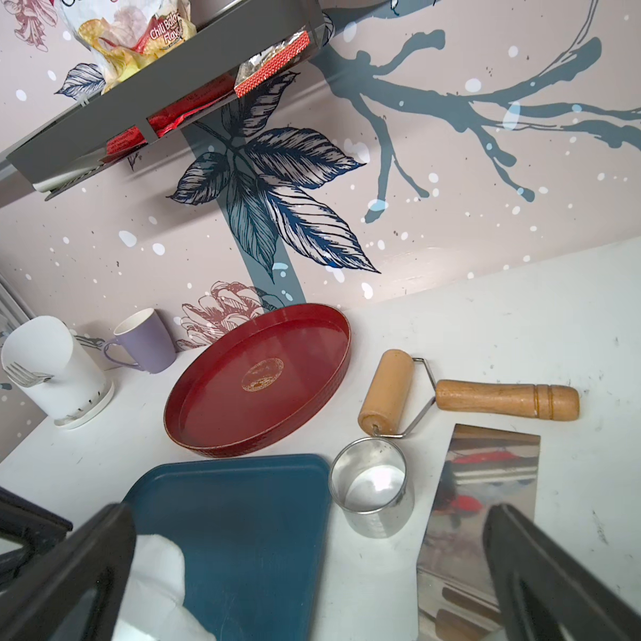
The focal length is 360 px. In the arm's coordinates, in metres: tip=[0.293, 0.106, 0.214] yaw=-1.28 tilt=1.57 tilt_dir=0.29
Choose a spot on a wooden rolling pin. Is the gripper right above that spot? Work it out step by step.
Wooden rolling pin: at (532, 401)
Going straight down, the gripper lands: below the picture
Offset right in the picture ≈ 0.143 m
Offset up in the picture ≈ 0.187 m
Picture right, in the arm's axes = (cos(yaw), sin(yaw)) = (cos(-1.28), sin(-1.28)) = (0.287, -0.958)
Picture up, in the arm's axes = (-sin(yaw), cos(yaw)) = (0.958, 0.287)
Move = offset right · picture right + offset up · picture up = 0.143 · (0.287, -0.958) + 0.187 · (0.958, 0.287) = (0.220, -0.083) m
New position = tip + move = (0.293, 0.106) + (0.220, -0.083) = (0.513, 0.023) m
Distance to move = √(0.220² + (-0.083)²) = 0.235 m
Lined up (within 0.02 m)? 0.235 ≥ 0.02, so no
